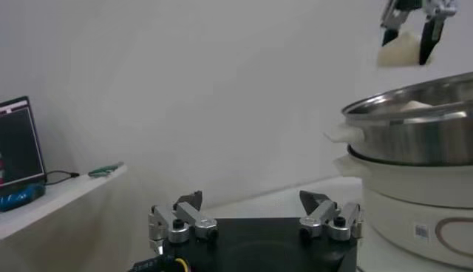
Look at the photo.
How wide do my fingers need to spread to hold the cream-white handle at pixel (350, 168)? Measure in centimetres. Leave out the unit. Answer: 3
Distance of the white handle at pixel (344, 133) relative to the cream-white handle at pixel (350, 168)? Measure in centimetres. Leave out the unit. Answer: 6
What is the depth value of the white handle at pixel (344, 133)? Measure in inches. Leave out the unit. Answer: 15
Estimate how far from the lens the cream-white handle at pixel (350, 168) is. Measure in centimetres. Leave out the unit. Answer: 40
